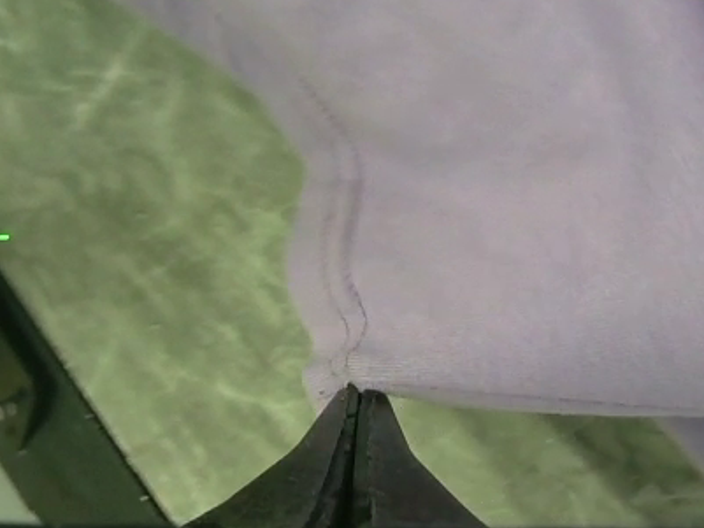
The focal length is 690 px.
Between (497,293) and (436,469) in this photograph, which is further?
(436,469)

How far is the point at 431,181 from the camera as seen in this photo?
150 mm

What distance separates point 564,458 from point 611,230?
6.7cm

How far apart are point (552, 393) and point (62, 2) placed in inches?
8.78

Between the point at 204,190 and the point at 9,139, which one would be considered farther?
the point at 9,139

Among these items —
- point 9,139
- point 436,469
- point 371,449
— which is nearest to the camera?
point 371,449

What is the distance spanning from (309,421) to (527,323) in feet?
0.366

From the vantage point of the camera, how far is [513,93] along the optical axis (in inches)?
5.14

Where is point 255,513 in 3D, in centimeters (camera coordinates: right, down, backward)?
(-1.2, 3.0, -8.2)

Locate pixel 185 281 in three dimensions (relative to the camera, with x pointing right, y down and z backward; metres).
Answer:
(-0.059, 0.007, -0.248)

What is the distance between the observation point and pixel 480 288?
13.6 cm

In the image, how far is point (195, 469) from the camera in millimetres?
276

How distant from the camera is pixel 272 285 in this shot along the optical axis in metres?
0.217

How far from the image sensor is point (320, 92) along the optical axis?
6.54 inches

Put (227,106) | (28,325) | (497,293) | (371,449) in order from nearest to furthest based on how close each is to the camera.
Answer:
1. (371,449)
2. (497,293)
3. (227,106)
4. (28,325)

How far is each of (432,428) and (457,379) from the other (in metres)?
0.058

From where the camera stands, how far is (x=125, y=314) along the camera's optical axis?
0.282 m

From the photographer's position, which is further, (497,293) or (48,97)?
(48,97)

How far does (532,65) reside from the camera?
4.97 inches

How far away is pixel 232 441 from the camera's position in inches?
9.96

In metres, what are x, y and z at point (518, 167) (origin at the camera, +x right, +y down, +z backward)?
(0.032, -0.019, -0.134)

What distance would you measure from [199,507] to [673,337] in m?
0.224

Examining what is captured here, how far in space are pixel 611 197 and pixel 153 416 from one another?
224mm
